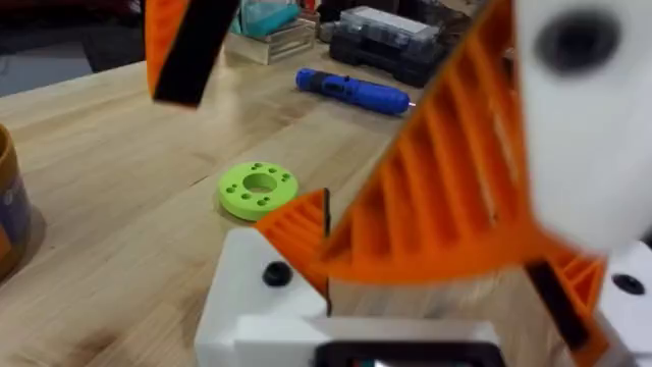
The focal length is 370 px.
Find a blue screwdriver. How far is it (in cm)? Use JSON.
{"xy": [381, 98], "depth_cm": 63.6}
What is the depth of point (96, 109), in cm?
52.0
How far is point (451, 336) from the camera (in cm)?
8.4
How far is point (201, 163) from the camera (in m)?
0.46
